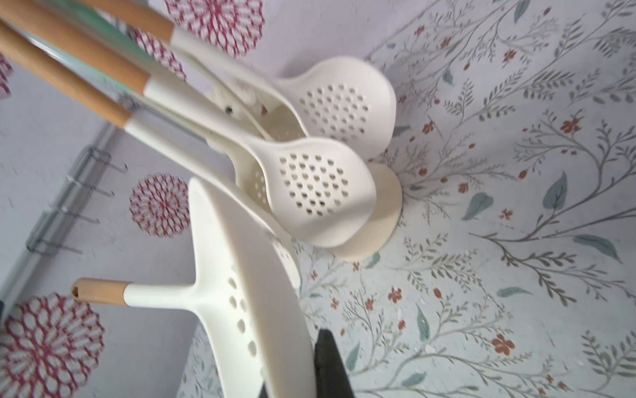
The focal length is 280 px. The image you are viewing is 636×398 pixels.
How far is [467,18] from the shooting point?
1.276ft

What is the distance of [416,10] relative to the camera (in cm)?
50.6

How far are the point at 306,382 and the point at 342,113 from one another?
10.76 inches

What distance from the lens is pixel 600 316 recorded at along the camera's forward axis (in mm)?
200

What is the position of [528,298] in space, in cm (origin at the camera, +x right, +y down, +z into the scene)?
(16.6, 7.4, 23.2)

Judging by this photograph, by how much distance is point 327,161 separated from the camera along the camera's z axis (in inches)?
11.12

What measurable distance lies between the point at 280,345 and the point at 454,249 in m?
0.26

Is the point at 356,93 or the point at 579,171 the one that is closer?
the point at 579,171

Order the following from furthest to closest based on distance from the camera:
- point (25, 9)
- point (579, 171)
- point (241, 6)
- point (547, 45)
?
point (241, 6), point (547, 45), point (579, 171), point (25, 9)

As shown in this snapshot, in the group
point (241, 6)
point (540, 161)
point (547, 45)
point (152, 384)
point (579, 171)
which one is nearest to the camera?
point (579, 171)

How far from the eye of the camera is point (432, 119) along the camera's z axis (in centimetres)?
37.2

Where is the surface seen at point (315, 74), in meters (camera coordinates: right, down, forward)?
(-0.003, -0.126, 0.299)

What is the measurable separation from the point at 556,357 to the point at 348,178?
0.654 feet

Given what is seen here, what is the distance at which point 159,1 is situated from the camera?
0.55m

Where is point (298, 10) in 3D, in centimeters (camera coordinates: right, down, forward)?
(-4.0, -34.9, 53.9)

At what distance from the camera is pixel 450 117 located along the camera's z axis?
0.35 m

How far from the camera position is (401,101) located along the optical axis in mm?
428

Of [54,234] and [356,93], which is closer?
[356,93]

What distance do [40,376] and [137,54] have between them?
0.68 m

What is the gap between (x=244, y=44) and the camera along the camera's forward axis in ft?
2.00

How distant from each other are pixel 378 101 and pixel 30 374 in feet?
2.61

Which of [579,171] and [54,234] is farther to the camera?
[54,234]

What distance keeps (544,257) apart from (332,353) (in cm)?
23.2
